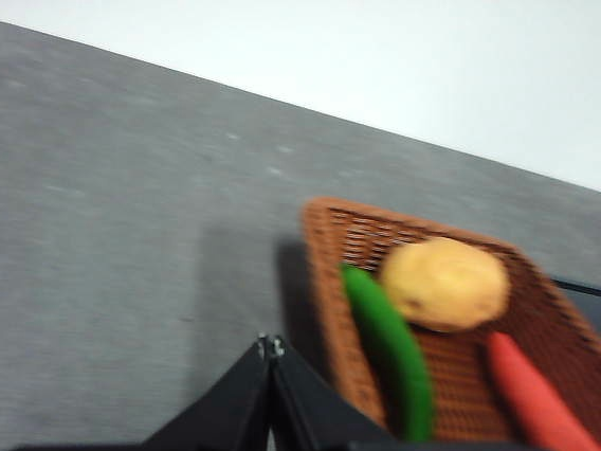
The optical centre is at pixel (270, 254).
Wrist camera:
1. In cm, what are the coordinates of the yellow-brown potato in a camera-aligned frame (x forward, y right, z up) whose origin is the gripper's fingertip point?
(18.5, 11.5, 0.7)
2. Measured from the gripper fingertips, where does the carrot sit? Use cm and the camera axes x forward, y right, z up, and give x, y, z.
(14.8, 15.8, -6.2)
